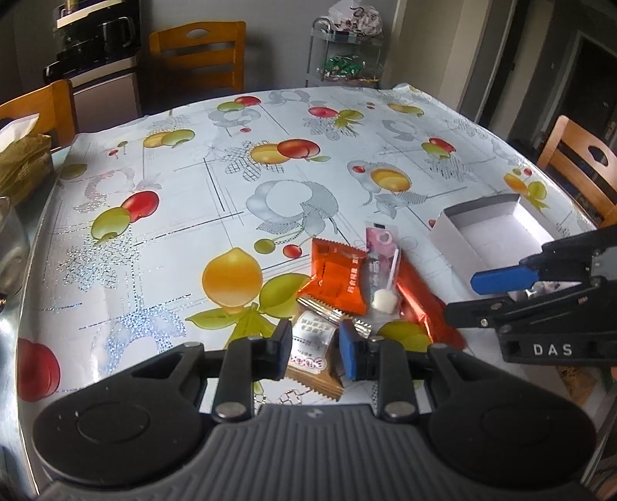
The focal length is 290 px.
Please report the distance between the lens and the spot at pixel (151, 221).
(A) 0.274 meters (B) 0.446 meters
A
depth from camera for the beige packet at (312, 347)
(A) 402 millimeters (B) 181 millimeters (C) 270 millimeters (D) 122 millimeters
B
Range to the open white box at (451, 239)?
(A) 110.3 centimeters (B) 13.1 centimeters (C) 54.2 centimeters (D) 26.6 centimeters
D
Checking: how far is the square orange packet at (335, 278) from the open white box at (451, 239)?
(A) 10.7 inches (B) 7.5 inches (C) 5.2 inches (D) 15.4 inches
C
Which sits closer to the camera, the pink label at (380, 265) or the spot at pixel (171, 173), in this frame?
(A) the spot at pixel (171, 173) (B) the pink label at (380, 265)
B
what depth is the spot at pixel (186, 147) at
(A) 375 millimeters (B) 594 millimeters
A
